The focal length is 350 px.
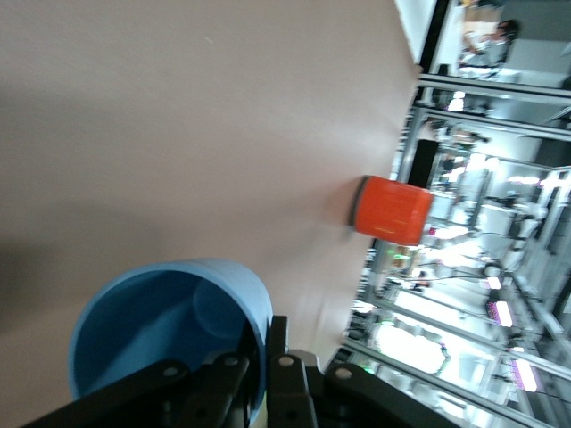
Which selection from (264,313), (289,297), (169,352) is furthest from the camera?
(289,297)

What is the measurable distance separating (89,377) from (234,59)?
0.318 metres

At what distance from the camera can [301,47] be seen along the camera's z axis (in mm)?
478

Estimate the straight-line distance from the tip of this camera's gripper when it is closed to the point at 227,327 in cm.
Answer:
7.1

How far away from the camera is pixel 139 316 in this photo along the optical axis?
17.5 centimetres

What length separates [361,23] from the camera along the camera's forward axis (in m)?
0.664

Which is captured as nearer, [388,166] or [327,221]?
[327,221]

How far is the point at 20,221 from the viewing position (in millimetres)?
218

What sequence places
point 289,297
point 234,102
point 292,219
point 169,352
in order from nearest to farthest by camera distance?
point 169,352, point 234,102, point 292,219, point 289,297

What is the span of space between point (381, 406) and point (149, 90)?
0.905 ft

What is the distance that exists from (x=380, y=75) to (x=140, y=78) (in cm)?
76.4

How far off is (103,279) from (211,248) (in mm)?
146

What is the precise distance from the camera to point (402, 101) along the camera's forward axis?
1.258 meters

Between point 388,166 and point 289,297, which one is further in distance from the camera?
point 388,166

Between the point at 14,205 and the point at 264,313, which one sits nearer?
the point at 264,313

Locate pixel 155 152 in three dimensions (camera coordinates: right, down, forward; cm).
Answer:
(-11.6, -5.7, 30.0)

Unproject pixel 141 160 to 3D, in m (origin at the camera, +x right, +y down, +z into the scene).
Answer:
(-0.123, -0.048, 0.289)

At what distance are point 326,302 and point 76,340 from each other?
969 millimetres

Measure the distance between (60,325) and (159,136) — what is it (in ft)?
0.555

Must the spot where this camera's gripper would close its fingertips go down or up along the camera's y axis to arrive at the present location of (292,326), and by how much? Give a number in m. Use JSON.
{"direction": "down", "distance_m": 0.193}

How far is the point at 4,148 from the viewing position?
19.9 cm

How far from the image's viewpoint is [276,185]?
528 mm

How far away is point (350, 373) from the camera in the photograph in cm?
10.9

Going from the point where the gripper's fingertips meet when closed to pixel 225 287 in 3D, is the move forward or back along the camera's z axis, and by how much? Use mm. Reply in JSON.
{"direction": "back", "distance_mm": 25}

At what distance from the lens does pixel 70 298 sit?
0.264 meters

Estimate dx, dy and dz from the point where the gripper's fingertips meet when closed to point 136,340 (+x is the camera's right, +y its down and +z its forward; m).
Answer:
(-0.066, -0.001, 0.008)

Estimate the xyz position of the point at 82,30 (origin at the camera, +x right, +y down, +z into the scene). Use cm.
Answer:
(-13.2, -12.0, 21.9)
